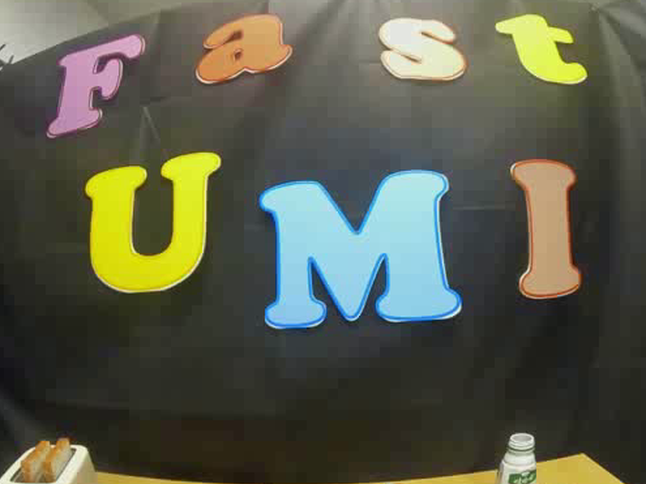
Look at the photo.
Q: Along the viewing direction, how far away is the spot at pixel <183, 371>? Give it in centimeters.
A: 75.8cm
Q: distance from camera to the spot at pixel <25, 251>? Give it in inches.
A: 31.5in
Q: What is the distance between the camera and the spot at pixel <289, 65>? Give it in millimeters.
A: 820mm
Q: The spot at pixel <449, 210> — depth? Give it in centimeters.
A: 76.9cm
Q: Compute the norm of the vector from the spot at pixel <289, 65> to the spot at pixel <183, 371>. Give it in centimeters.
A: 73.2cm
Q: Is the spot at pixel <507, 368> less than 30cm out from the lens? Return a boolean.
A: false
